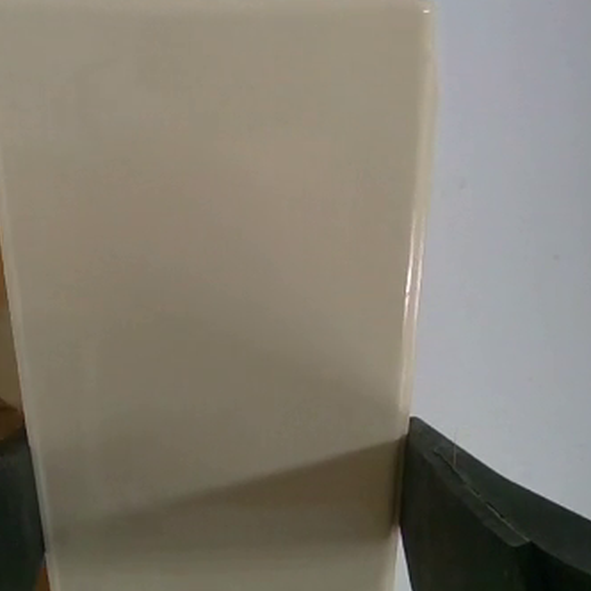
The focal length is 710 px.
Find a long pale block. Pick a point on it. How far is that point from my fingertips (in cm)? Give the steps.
Where the fingertips would meet: at (224, 436), depth ≈ 14.9 cm
Long pale block: at (212, 161), depth ≈ 11.5 cm
Ahead = object depth - fingertip depth = 11.5 - 14.9 = -3.4 cm
Right of the fingertips ≈ -0.1 cm
Down from the fingertips ≈ -4.9 cm
Straight-line distance = √(ahead² + right² + down²) = √((-3.4)² + (-0.1)² + (-4.9)²) = 6.0 cm
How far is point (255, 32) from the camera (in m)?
0.11
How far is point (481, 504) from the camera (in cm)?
9.5
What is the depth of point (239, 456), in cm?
13.4
